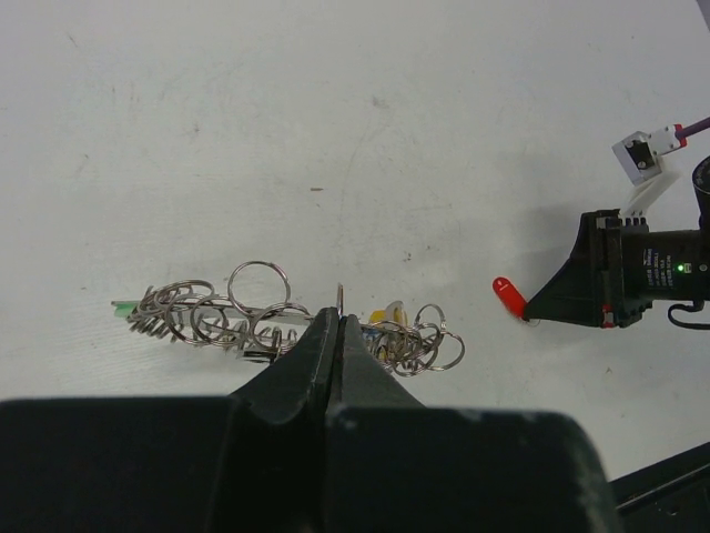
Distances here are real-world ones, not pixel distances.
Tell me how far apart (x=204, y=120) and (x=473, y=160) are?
287 millimetres

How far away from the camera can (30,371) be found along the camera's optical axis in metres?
0.322

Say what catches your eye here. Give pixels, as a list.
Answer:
- keyring (222, 322)

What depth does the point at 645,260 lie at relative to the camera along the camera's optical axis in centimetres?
33.8

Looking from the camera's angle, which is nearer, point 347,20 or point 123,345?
point 123,345

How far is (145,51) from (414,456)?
47.8cm

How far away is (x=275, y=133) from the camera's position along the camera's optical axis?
1.397 feet

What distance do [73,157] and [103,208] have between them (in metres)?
0.052

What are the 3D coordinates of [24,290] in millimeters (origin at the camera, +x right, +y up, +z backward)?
(-253, -15, -333)

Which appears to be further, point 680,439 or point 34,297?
point 680,439

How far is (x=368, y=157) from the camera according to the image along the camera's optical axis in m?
0.450

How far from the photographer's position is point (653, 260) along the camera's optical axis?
1.093ft

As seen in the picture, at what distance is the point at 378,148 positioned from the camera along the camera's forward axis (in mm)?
456

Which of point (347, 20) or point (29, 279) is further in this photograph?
point (347, 20)

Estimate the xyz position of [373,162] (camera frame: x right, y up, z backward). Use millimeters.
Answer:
(21, 112, -450)

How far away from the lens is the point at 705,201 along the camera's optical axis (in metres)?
0.288

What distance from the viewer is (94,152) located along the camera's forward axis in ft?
1.220

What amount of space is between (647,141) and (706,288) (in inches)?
4.62
